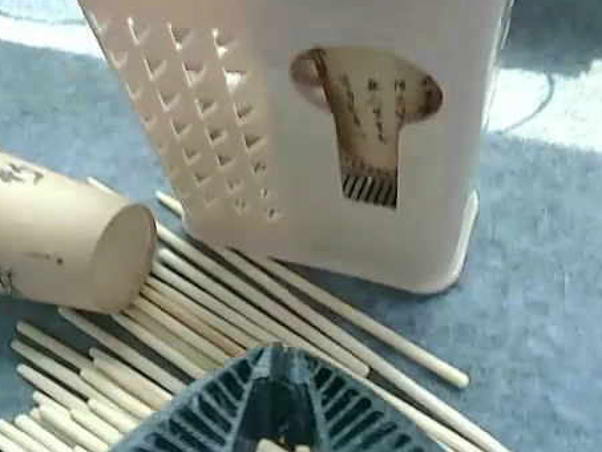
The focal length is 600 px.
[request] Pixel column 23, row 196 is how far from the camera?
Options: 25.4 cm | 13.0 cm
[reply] 25.4 cm
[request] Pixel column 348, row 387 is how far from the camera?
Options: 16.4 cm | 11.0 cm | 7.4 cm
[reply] 11.0 cm
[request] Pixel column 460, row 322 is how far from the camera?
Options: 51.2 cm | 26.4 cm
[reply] 26.4 cm
